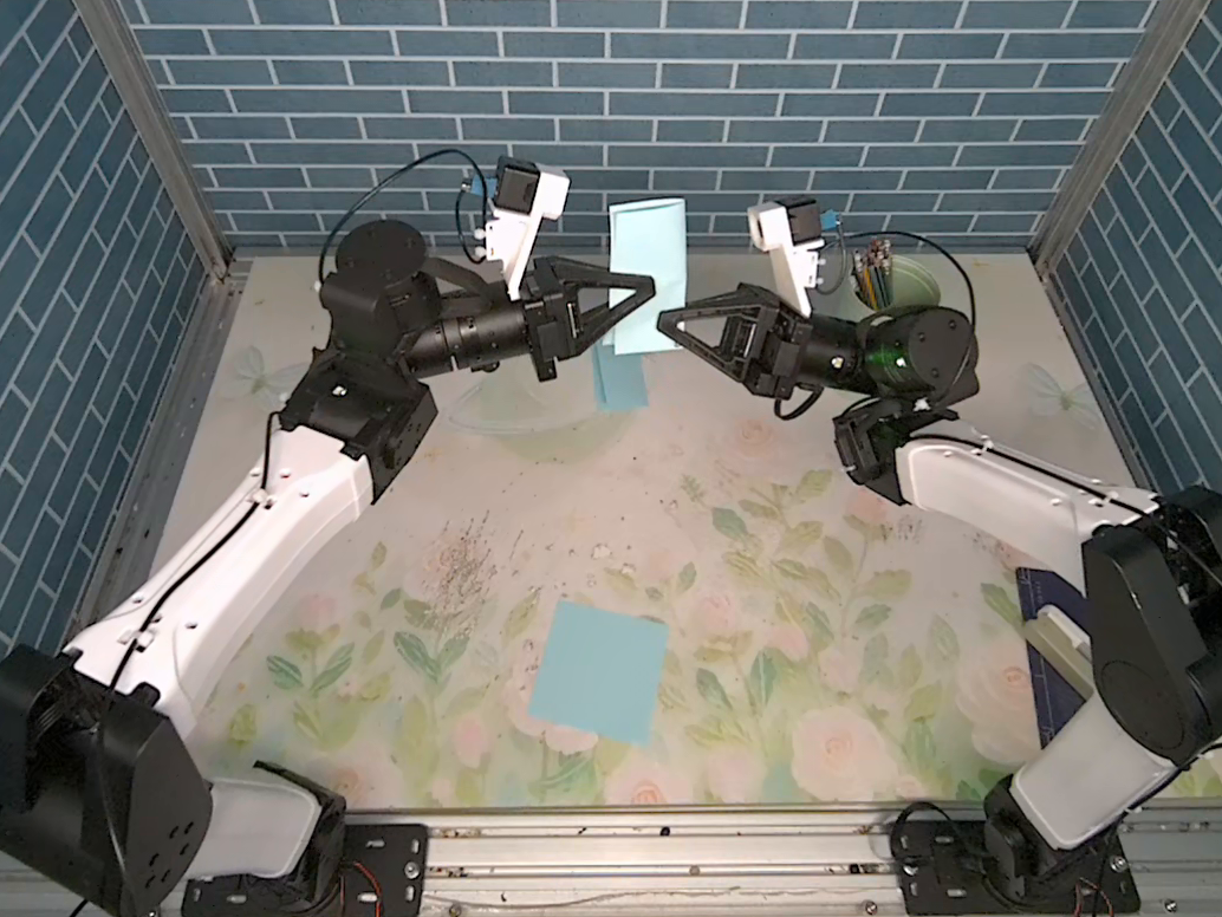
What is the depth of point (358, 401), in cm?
56.7
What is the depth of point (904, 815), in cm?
77.6
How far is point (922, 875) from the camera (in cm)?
74.6
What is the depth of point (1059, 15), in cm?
99.8
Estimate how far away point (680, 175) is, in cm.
116.1
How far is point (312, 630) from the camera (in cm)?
89.2
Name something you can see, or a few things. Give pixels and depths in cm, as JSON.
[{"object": "coloured pencils in cup", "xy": [870, 267], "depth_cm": 98.1}]
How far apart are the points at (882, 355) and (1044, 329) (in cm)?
66.3
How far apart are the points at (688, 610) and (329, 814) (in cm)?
39.4
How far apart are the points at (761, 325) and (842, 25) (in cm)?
50.7
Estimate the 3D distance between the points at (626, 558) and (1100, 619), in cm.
52.4
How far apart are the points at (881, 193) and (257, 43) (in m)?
0.815
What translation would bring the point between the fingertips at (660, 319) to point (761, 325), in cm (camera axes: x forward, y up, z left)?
-0.7, -0.5, -7.7
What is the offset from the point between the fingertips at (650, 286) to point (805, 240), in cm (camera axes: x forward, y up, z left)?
0.6, 3.5, -11.6
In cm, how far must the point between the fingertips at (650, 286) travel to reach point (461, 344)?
14.6
